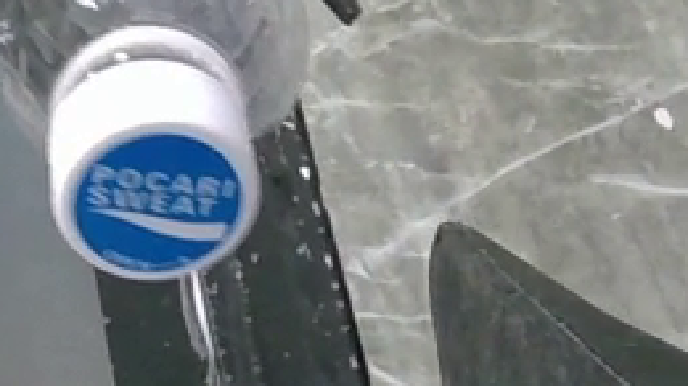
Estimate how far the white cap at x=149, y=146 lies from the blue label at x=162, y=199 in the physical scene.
Approximately 0.3 in.
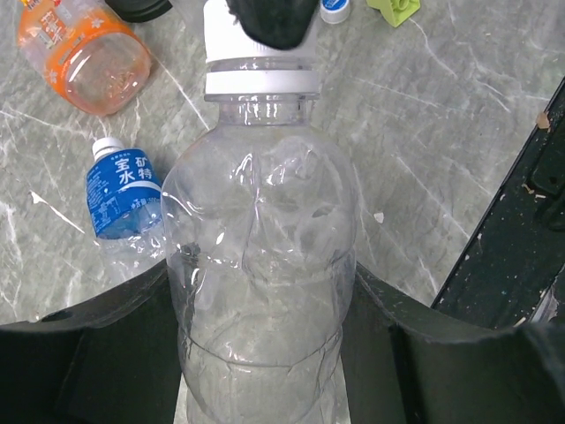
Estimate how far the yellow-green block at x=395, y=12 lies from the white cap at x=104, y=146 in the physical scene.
Approximately 12.3 in.
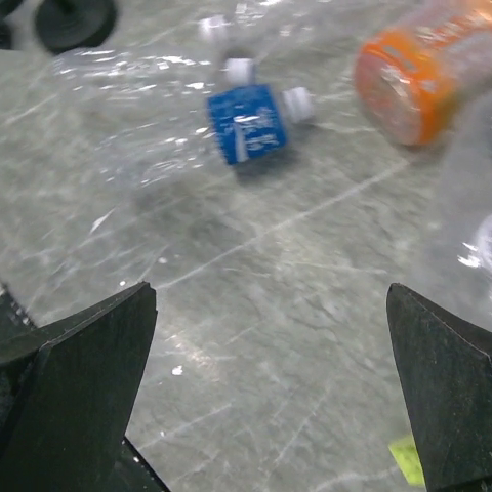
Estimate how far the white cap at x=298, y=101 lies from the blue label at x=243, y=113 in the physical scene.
Approximately 2.1 in.
